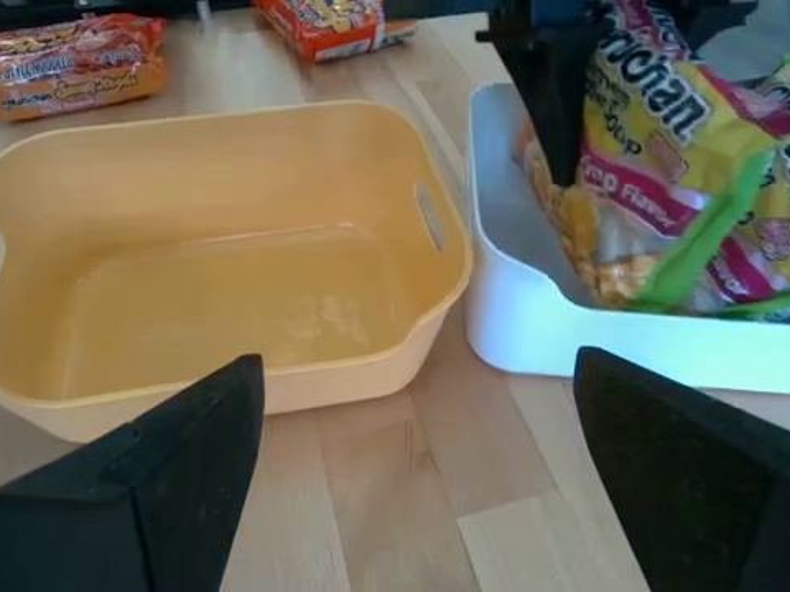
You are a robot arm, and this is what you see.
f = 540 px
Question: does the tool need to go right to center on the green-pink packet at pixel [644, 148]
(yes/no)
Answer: yes

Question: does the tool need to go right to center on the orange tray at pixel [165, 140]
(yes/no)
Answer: no

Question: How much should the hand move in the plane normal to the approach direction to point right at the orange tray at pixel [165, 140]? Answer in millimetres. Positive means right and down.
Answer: -110, -34

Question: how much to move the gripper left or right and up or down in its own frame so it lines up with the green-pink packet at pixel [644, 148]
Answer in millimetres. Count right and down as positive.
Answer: 96, -37

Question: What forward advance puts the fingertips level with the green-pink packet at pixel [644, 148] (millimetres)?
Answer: 112

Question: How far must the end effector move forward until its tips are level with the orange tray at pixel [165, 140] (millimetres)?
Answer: 185

